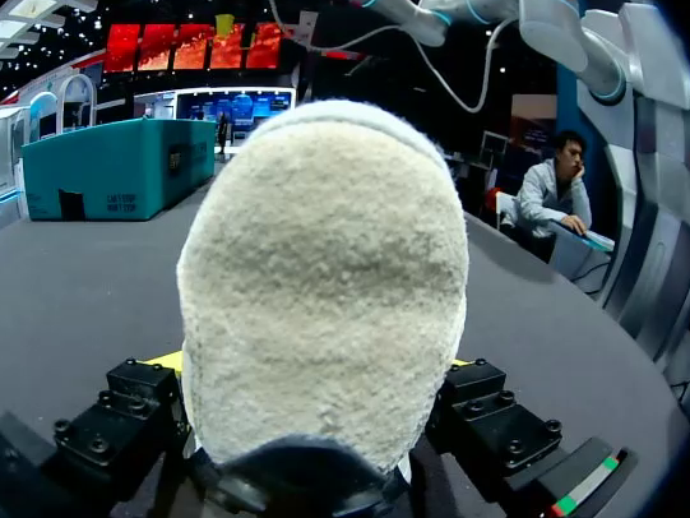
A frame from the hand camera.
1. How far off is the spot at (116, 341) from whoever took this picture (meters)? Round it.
around 0.12 m
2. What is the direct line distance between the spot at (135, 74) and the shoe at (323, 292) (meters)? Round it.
around 6.25 m
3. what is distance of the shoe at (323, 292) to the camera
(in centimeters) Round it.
around 5 cm
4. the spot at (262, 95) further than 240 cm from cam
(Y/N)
Y
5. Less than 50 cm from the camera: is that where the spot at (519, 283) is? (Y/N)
Y
